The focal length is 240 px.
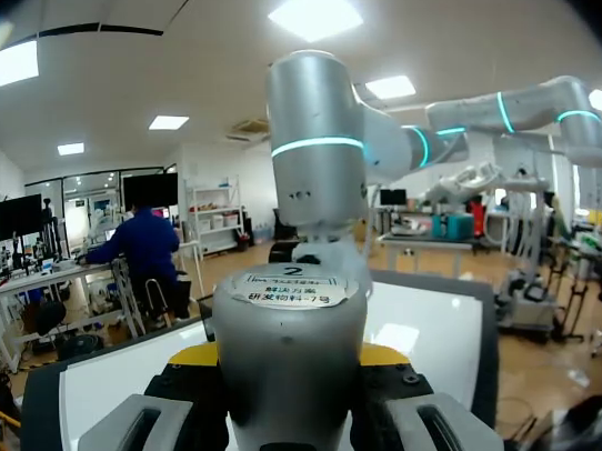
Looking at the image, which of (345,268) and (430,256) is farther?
(430,256)

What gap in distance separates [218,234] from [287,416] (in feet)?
17.153

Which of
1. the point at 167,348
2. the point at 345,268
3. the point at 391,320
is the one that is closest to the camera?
the point at 345,268

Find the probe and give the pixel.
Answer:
[286,302]

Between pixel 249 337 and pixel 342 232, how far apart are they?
0.585ft

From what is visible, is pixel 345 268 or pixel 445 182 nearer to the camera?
pixel 345 268

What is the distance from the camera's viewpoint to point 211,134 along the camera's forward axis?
14.261 feet

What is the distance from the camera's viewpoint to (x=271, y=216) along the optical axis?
19.983ft

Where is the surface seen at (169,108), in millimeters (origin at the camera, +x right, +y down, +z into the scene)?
(-1932, -1798, 2802)

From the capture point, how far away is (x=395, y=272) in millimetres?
804

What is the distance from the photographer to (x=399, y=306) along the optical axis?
0.554 meters

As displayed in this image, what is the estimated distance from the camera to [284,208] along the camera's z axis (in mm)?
232

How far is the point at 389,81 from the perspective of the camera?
2589mm

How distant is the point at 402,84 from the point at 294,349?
3.558 meters

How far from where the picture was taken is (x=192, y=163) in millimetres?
4689

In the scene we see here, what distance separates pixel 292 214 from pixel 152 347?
0.446 metres

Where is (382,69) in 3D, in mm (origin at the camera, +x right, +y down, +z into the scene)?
(1024, -1969, 2343)

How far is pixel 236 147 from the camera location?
5334mm
